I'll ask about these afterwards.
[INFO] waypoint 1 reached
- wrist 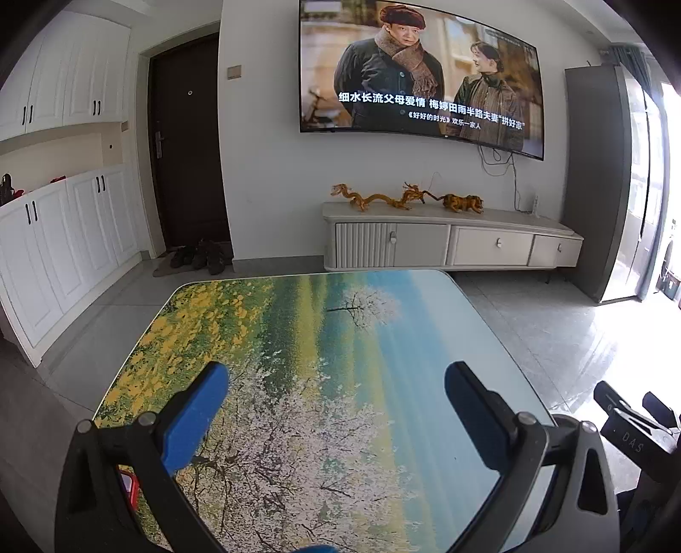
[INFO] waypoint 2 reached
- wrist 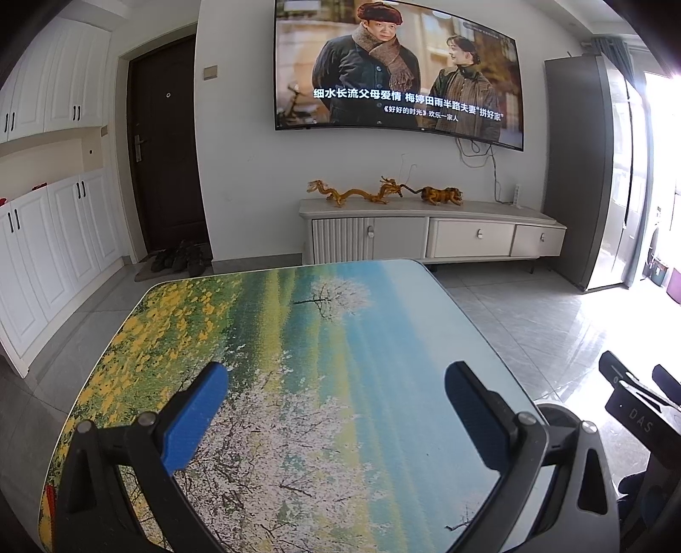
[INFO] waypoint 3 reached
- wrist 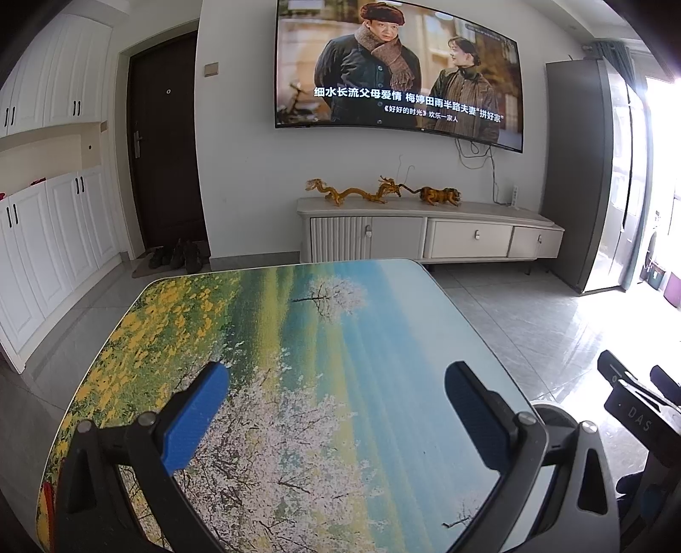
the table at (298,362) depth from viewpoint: 0.29m
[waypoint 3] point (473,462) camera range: 0.17m
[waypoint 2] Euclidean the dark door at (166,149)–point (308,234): 1.57m
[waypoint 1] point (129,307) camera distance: 1.27m
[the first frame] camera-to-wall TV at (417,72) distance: 0.98m
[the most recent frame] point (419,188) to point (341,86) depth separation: 0.37m
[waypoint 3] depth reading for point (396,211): 1.19m
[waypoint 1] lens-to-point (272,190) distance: 1.36m
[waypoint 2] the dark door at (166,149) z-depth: 1.56m
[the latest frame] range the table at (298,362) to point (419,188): 1.39m
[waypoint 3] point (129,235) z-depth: 1.71m
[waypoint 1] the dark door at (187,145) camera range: 1.65m
